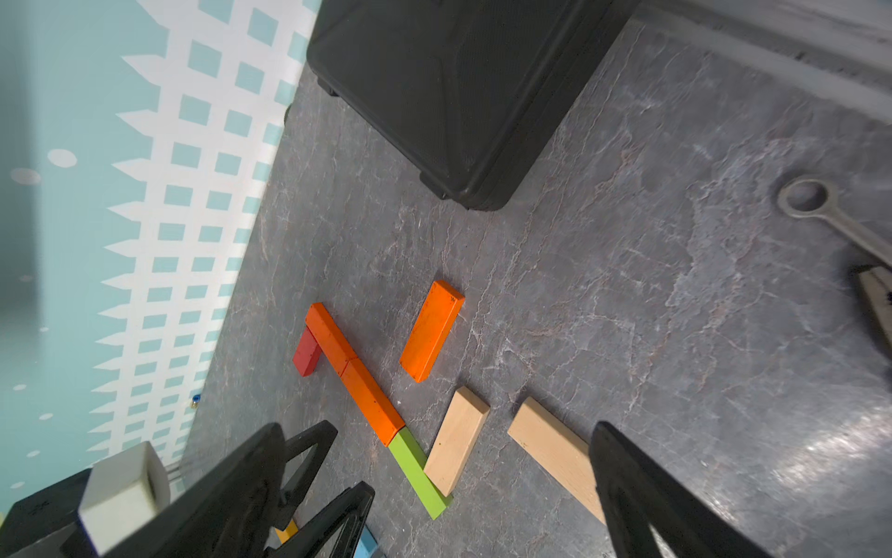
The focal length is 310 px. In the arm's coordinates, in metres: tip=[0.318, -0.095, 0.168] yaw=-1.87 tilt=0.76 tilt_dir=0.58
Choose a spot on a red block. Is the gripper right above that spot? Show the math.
Red block: at (306, 358)
Spot straight below the gripper: (571, 345)
Gap right in the picture ≈ -0.320 m
Gap up in the picture ≈ -0.061 m
Picture right, in the arm's axes = (cos(yaw), sin(yaw)) = (cos(-1.87), sin(-1.87)) = (-0.295, -0.956)
Picture up, in the arm's axes = (-sin(yaw), cos(yaw)) = (0.956, -0.295)
Move = gap right · picture right + gap up · picture up = -0.320 · (-0.295, -0.956) + (-0.061) · (0.956, -0.295) = (0.036, 0.324) m
Target = tip + move = (0.318, -0.095) + (0.036, 0.324) = (0.354, 0.229) m
Length of the move = √(0.036² + 0.324²) = 0.326 m
Lined up (within 0.02 m)? 0.326 ≥ 0.02, so no
